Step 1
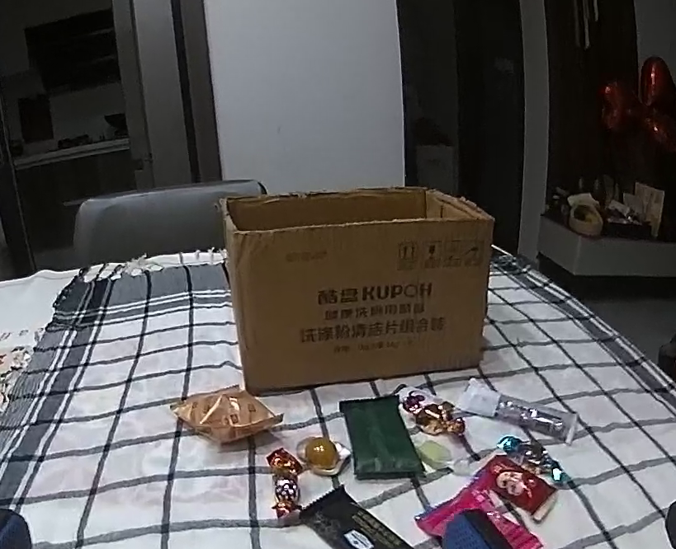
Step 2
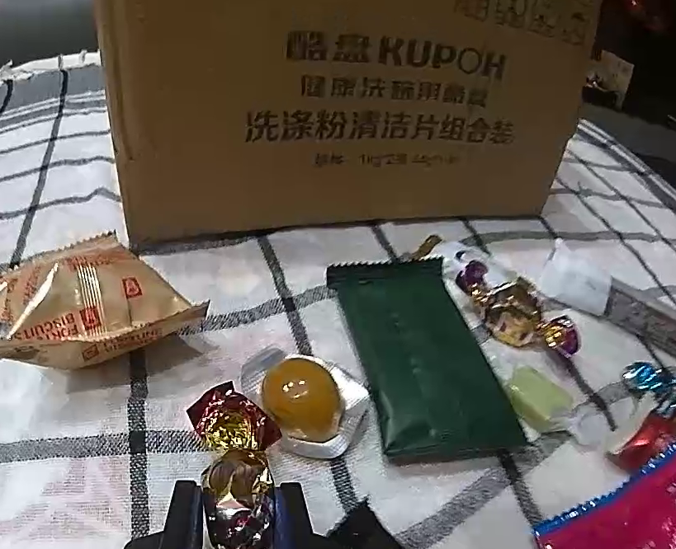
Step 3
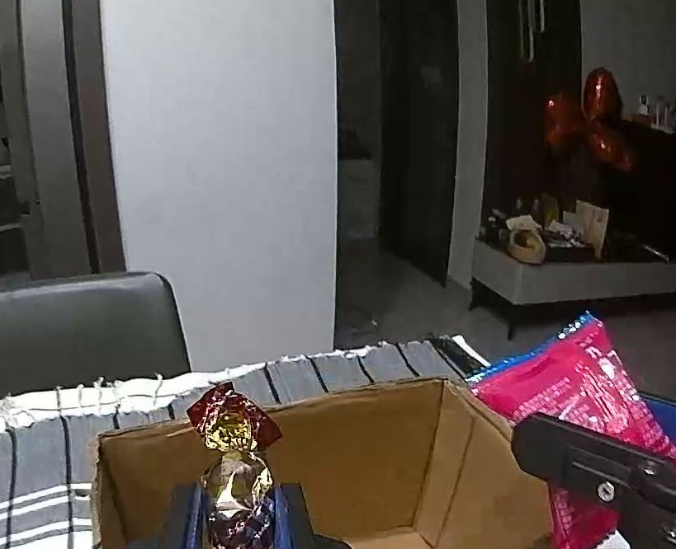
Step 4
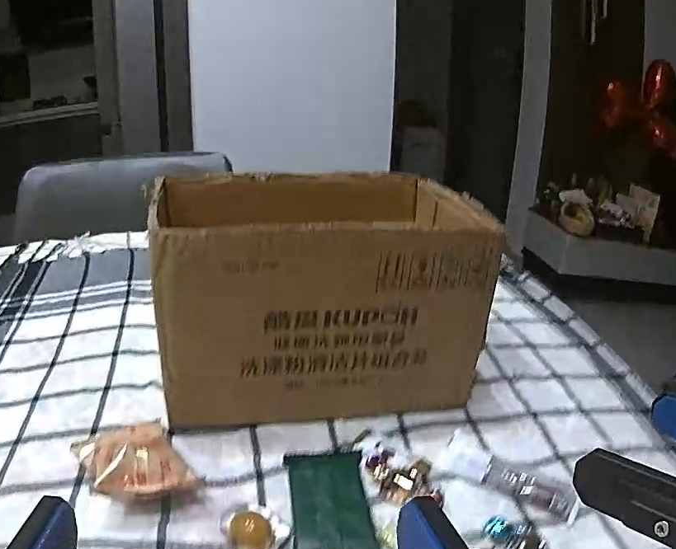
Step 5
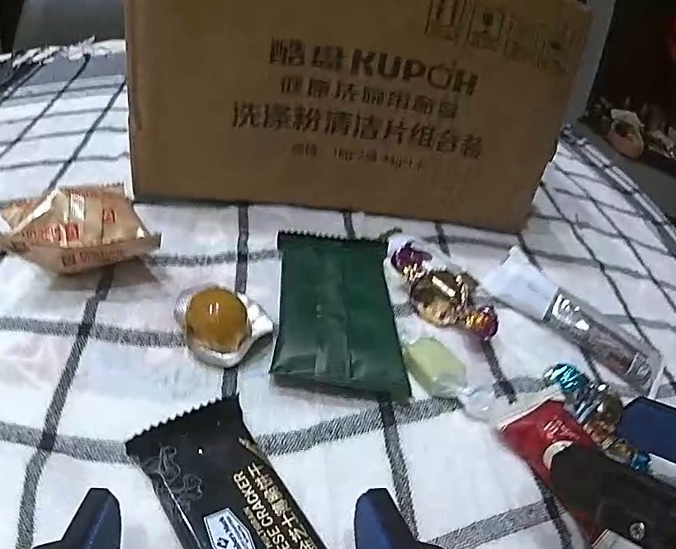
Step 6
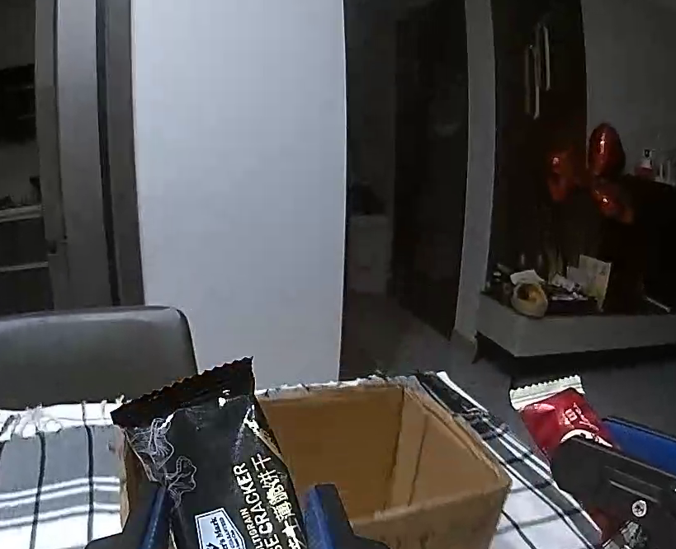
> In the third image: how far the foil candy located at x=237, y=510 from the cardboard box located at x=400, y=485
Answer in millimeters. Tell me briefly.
roughly 279 mm
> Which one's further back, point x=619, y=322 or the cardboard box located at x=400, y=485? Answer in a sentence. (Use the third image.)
The farther one is point x=619, y=322.
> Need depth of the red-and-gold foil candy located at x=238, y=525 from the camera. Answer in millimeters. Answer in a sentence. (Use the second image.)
That's 104 mm.
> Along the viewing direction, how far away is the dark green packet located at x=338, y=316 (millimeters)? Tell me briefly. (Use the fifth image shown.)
Roughly 204 mm.
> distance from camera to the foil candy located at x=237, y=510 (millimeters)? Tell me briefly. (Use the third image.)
Close to 105 mm.
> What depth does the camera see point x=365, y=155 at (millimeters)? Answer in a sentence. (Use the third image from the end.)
That's 1552 mm.
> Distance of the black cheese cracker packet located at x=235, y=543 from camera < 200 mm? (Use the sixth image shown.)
yes
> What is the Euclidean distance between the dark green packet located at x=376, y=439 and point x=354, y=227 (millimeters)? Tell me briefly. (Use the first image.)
About 168 mm apart.
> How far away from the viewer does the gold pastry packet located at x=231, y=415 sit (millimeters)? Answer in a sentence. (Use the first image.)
The camera is 369 mm from the gold pastry packet located at x=231, y=415.
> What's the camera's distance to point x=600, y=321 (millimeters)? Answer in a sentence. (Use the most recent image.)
It's 2486 mm away.
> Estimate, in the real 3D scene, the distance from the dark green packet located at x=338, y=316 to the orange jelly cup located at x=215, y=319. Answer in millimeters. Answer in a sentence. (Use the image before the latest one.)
That's roughly 49 mm.
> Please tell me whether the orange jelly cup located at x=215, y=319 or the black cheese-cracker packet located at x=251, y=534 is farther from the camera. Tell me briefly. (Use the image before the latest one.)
Looks like the orange jelly cup.
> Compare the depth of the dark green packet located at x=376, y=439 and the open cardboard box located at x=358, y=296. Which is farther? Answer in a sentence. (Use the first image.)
It's the open cardboard box.
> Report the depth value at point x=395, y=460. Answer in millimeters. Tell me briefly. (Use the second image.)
Depth: 151 mm.
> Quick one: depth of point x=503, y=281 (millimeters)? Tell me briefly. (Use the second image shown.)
Maybe 222 mm.
